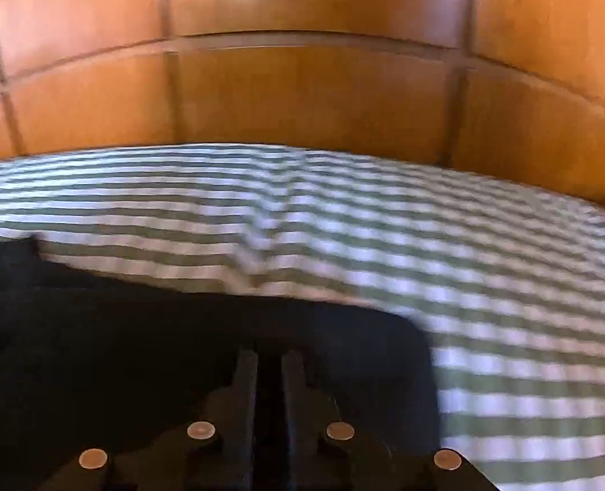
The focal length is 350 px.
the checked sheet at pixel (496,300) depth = 24.7 cm.
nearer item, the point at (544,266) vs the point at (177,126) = The point at (544,266).
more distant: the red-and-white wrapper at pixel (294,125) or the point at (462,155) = Not in view.
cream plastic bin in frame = 0.
